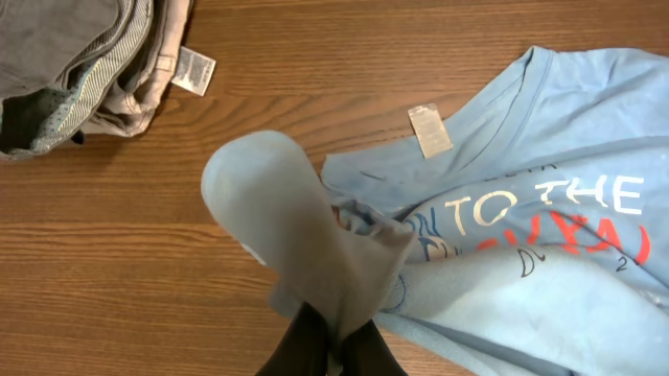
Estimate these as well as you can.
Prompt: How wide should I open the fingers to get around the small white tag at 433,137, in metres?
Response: 0.026 metres

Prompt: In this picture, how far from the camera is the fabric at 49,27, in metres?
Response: 0.268 metres

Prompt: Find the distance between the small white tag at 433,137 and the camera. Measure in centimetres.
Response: 31.2 centimetres

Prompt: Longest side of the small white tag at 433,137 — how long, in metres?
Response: 0.047 metres

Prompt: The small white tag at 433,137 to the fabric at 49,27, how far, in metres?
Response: 0.330 metres

